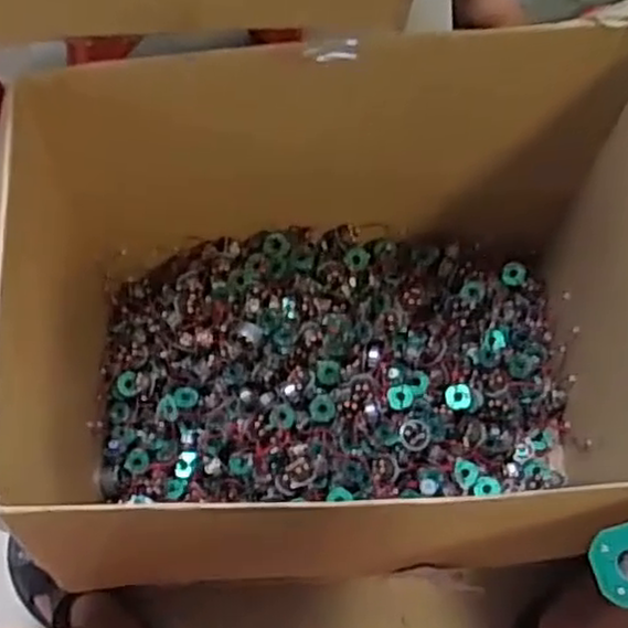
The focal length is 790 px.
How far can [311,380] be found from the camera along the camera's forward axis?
3.319 feet

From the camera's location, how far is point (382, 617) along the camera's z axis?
39.34 inches

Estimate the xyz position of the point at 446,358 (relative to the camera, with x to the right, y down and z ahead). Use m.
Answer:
(0.171, 0.062, 1.057)

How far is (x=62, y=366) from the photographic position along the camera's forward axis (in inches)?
34.03

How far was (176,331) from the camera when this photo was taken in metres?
1.036

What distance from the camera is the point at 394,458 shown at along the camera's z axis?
1.003 m

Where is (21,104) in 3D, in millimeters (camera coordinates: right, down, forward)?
(-281, -198, 761)

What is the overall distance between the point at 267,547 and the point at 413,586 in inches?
13.35

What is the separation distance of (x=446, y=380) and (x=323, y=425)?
17.4cm

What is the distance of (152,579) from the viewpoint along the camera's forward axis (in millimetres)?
747

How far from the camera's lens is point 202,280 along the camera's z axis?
1.048m

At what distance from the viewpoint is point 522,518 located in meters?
0.690

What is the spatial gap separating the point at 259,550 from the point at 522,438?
18.00 inches

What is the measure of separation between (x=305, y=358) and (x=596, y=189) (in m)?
0.390

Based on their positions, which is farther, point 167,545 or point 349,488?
point 349,488

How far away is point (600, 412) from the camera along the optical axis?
981mm

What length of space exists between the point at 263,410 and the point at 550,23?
20.76 inches

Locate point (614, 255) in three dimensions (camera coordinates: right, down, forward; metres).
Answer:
(0.333, -0.060, 0.931)

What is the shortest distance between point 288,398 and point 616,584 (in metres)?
0.710
